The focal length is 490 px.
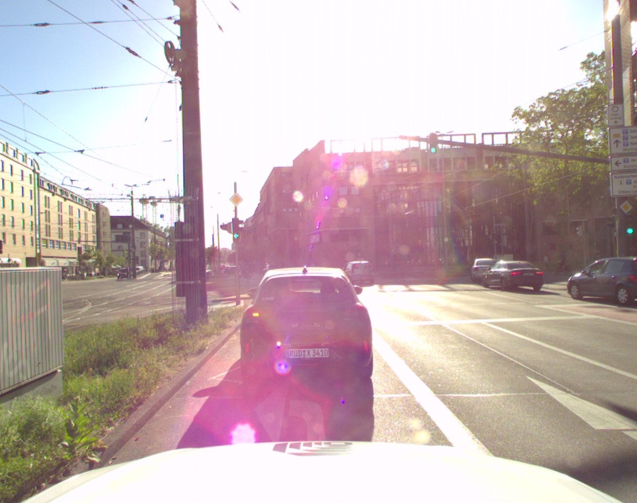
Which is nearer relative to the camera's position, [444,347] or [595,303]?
[444,347]

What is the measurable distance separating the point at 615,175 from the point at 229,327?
18007 millimetres

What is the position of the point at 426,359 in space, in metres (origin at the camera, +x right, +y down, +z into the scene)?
(1.64, 1.63, 7.49)

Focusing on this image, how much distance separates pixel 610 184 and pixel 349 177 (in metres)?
56.3

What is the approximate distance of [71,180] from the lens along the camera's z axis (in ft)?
69.0

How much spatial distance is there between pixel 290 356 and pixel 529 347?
15.4ft

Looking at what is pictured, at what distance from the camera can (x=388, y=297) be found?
20.0 metres

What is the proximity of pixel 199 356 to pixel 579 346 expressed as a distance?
20.7ft

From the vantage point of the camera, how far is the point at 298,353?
19.6 feet

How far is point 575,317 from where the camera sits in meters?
12.2

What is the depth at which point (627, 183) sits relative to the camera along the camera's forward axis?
20.5 m

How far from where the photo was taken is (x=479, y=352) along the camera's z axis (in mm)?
7882

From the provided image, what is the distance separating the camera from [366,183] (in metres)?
74.9

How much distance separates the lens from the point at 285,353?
18.2 ft

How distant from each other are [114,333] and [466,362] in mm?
7777

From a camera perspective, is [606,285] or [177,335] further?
[606,285]

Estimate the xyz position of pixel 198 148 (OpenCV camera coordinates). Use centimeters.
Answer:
(-276, -229, 1104)

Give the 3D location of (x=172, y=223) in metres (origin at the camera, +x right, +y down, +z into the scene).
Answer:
(-3.22, -0.59, 10.62)

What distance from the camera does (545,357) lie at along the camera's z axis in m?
7.55

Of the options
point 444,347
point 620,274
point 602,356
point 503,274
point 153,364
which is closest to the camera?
point 153,364

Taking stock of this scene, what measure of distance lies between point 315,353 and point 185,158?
6663 mm

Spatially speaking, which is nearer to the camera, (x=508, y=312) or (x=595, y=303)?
(x=508, y=312)

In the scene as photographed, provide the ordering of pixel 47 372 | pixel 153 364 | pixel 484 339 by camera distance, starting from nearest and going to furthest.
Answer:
pixel 47 372 → pixel 153 364 → pixel 484 339
